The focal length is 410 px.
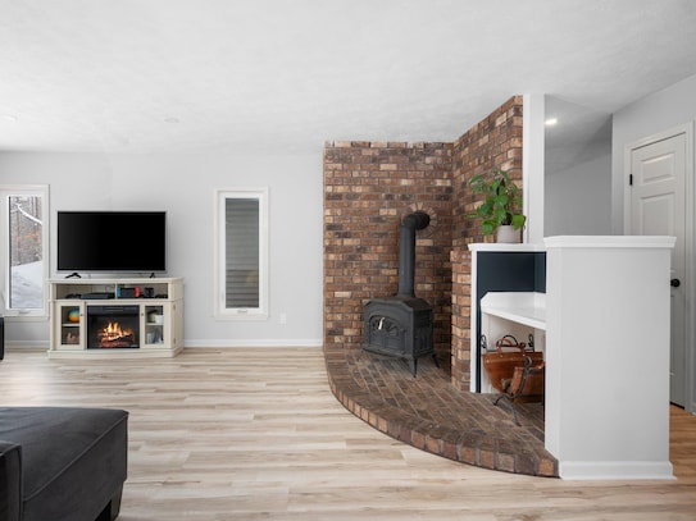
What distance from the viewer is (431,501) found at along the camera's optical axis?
1.84 meters

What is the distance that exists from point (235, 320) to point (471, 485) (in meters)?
3.51

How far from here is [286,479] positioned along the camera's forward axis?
1.98m

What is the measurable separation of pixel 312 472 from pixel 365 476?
27cm

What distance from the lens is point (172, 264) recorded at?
4.85 m

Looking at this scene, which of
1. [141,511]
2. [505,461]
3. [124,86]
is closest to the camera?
[141,511]

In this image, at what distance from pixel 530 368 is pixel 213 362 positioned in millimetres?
2974

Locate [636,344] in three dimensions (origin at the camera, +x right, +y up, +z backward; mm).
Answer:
(1351, -398, -2004)

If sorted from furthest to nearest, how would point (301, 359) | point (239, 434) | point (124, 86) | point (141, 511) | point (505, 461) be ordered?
1. point (301, 359)
2. point (124, 86)
3. point (239, 434)
4. point (505, 461)
5. point (141, 511)

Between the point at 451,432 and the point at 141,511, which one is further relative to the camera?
the point at 451,432

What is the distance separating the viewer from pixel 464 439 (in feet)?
7.29

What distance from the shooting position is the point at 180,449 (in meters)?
2.26

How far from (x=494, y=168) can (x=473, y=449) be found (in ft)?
7.52

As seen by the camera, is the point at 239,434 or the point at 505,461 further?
the point at 239,434

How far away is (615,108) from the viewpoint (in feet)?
11.6

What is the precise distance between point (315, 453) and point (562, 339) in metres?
1.39

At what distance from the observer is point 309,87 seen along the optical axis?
3.02 meters

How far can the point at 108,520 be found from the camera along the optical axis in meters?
1.59

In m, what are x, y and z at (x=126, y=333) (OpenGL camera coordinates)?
(-2.47, -0.81, -4.45)

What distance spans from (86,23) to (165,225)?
2784mm

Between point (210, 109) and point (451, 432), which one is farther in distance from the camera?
point (210, 109)

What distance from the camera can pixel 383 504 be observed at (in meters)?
1.80

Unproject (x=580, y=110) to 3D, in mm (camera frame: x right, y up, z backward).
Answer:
(1942, 1260, -3572)
